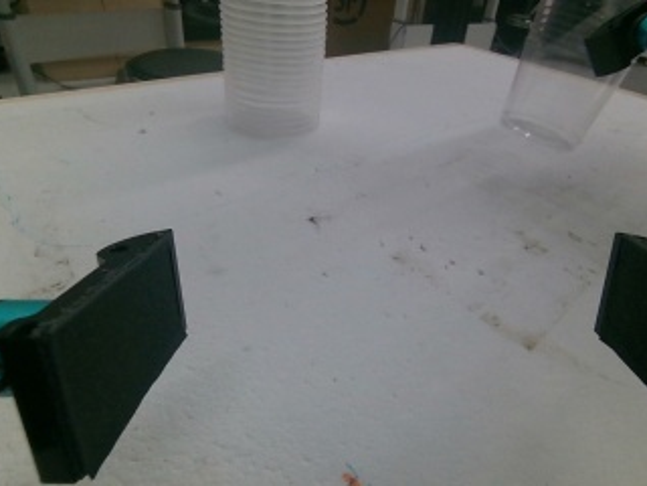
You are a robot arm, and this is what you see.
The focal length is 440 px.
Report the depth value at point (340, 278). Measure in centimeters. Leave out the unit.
19.8
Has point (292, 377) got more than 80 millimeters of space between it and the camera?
yes
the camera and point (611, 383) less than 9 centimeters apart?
no
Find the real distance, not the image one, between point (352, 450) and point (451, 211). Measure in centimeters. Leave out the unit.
15.9
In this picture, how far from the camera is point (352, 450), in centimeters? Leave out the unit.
13.3
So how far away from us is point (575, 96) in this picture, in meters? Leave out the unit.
0.250
